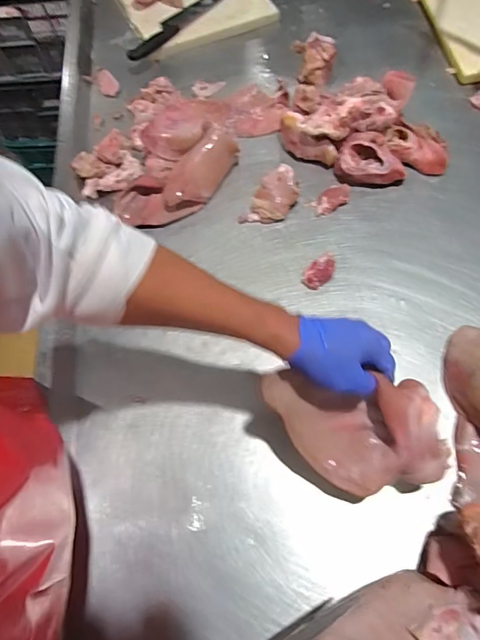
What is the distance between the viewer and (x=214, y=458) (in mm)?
583

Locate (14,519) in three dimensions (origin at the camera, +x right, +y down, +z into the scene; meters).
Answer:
(-0.139, 0.124, 0.288)

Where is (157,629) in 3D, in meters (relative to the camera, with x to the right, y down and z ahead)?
(-0.092, 0.349, 0.519)

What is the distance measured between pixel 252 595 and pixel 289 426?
0.20 m

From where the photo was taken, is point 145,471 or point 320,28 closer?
point 145,471

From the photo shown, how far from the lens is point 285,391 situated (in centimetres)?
48.4

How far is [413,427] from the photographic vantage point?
482 millimetres

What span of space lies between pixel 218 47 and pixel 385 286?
0.65 m

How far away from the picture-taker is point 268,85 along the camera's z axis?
847 millimetres

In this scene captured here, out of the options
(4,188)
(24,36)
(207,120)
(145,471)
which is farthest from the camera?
(24,36)

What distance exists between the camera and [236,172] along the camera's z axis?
787 mm

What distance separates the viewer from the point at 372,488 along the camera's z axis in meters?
0.51

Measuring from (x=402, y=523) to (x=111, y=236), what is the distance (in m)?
0.46

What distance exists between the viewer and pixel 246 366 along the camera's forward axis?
2.069ft

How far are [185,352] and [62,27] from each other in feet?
4.07

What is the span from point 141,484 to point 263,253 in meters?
0.38

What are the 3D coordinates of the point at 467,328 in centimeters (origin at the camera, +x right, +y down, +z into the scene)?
(32.0, 1.3, 60.4)

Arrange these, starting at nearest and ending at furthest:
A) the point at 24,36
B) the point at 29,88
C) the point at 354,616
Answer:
the point at 354,616
the point at 24,36
the point at 29,88

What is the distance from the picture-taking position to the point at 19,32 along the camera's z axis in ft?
4.41

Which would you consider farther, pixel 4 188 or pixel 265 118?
pixel 265 118

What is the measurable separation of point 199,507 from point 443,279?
48.1cm

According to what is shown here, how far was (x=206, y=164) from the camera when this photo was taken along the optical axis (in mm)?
742

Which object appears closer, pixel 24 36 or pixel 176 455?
pixel 176 455
